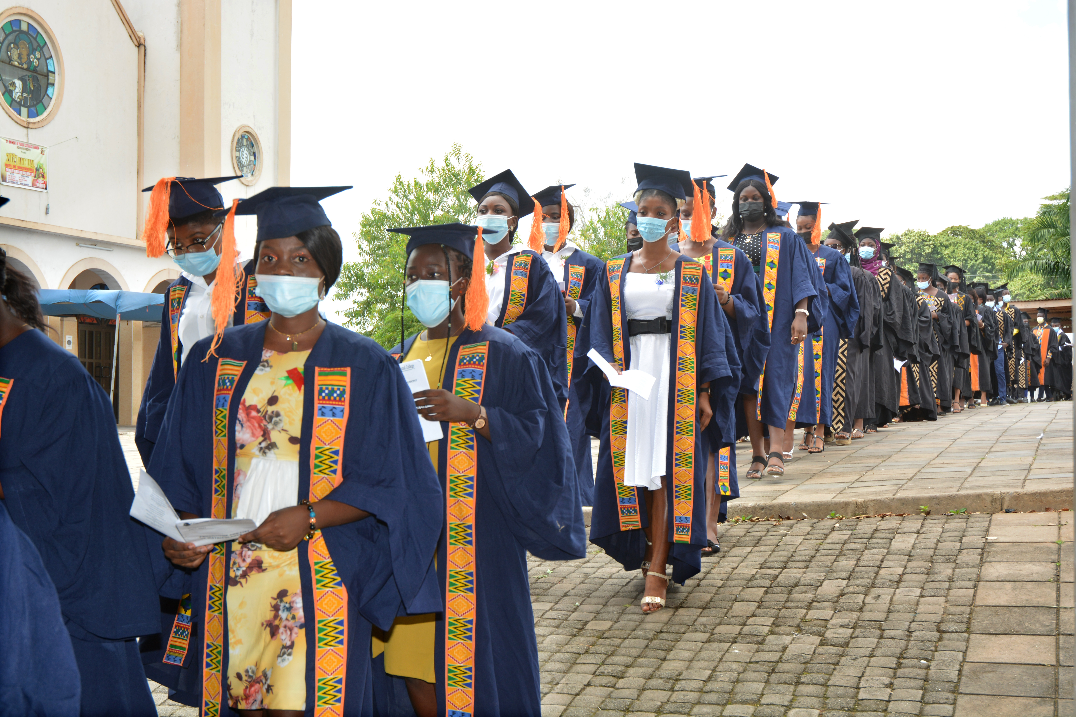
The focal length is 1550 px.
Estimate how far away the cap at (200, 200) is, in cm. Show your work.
Edge pixels: (173, 179), (240, 177)
Real span ≈ 20.1 cm
Span in pixels = √((240 − 173)² + (179 − 177)²) = 67 px
Depth = focal length × real span ÷ span in pixels = 1550 × 20.1 ÷ 67 = 465.0 cm
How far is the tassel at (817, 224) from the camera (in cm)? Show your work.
Edge pixels: (817, 202), (815, 245)
Real span ≈ 28.6 cm
Span in pixels = √((817 − 815)² + (245 − 202)²) = 43 px
Depth = focal length × real span ÷ span in pixels = 1550 × 28.6 ÷ 43 = 1030.9 cm
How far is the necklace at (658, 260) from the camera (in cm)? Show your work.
Edge pixels: (634, 258), (676, 258)
Real span ≈ 16.7 cm
Span in pixels = 676 − 634 = 42 px
Depth = focal length × real span ÷ span in pixels = 1550 × 16.7 ÷ 42 = 616.3 cm
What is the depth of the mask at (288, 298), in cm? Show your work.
Edge pixels: (256, 293), (320, 297)
Real span ≈ 14.2 cm
Span in pixels = √((320 − 256)² + (297 − 293)²) = 64 px
Depth = focal length × real span ÷ span in pixels = 1550 × 14.2 ÷ 64 = 343.9 cm
